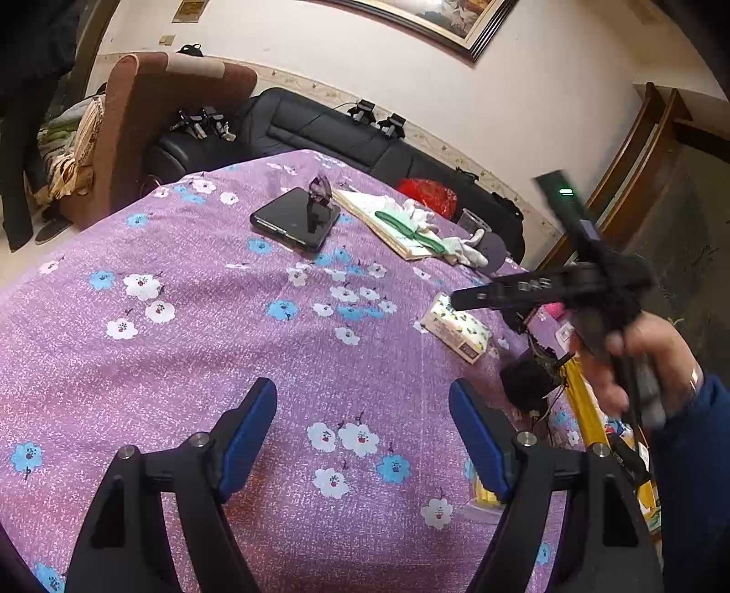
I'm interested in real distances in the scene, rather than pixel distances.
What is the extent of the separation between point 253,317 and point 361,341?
3.42 inches

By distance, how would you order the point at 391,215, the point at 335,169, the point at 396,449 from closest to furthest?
the point at 396,449 → the point at 391,215 → the point at 335,169

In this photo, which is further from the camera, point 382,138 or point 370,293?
point 382,138

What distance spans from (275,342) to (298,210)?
196 mm

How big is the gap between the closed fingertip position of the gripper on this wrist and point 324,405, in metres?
0.051

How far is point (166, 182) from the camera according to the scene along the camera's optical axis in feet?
2.861

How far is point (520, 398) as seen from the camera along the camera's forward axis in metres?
0.261

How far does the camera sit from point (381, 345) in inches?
9.17

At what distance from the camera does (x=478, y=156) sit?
146.9 centimetres

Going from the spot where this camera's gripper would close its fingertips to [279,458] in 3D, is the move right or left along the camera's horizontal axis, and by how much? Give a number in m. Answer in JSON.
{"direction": "left", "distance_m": 0.044}

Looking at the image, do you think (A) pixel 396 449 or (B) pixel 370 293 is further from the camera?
(B) pixel 370 293

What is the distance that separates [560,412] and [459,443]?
9.32 inches

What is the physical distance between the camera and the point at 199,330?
15.4 centimetres

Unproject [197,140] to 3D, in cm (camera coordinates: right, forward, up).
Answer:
(-73.4, 91.6, 73.6)

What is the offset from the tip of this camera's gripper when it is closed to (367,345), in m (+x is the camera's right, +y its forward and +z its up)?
(0.003, 0.094, 0.004)

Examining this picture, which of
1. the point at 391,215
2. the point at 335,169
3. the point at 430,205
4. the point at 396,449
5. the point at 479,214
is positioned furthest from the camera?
the point at 479,214

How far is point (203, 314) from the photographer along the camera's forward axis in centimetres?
16.3

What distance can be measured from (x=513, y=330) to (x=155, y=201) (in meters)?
0.502

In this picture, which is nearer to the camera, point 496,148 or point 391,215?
point 391,215

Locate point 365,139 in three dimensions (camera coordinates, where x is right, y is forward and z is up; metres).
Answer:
(0.011, 1.288, 0.877)

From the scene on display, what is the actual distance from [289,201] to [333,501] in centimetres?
31.8

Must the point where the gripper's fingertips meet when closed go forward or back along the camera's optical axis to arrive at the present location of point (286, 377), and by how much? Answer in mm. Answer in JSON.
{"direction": "forward", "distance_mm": 37}

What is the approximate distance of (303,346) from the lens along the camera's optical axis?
18.9 cm

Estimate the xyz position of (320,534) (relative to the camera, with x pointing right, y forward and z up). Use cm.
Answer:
(-2.2, 10.4, -11.3)

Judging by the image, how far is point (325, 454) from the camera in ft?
0.464

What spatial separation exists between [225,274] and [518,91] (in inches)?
77.08

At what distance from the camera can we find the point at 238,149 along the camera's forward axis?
1148mm
